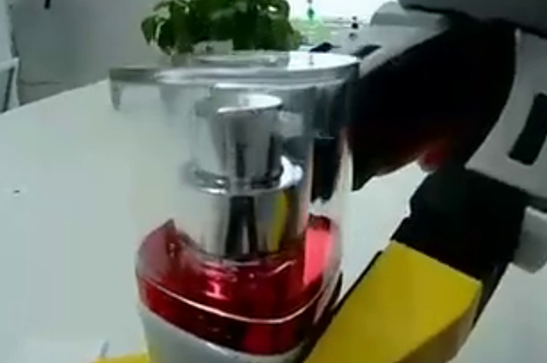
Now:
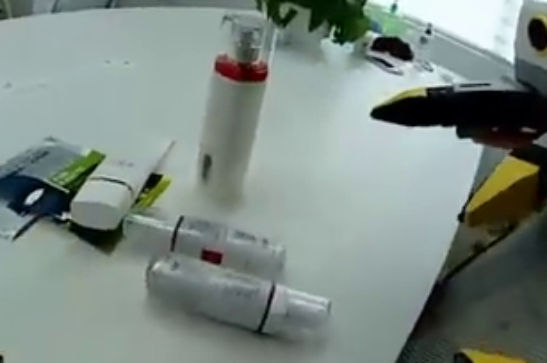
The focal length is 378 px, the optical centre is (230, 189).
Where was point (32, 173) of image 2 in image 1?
out of view
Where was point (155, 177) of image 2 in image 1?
out of view
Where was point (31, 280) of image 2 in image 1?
out of view
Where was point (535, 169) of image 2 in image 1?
moved
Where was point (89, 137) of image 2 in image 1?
out of view
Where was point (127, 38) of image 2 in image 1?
[18, 149]
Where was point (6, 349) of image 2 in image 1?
out of view
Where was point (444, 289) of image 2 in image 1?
out of view
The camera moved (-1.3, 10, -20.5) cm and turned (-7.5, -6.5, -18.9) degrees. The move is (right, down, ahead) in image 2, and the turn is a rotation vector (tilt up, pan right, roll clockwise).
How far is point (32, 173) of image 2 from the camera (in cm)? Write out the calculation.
In image 1: out of view, so can't triangulate
Depth ≈ 33.0 cm
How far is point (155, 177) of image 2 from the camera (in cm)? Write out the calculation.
In image 1: out of view, so can't triangulate
Depth ≈ 37.2 cm
